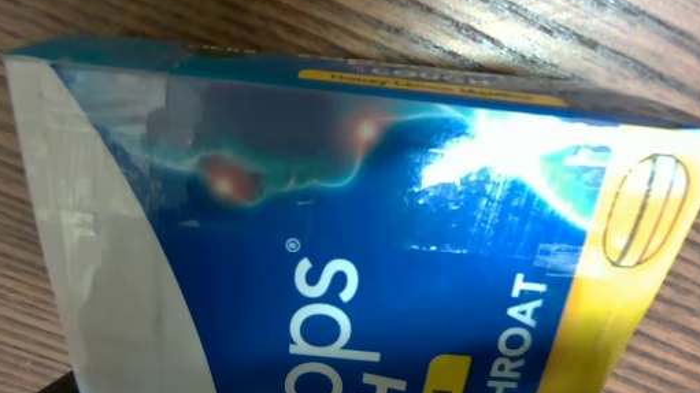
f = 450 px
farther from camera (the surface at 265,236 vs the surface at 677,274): surface at 677,274
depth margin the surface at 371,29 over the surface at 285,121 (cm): 2
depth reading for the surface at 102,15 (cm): 7
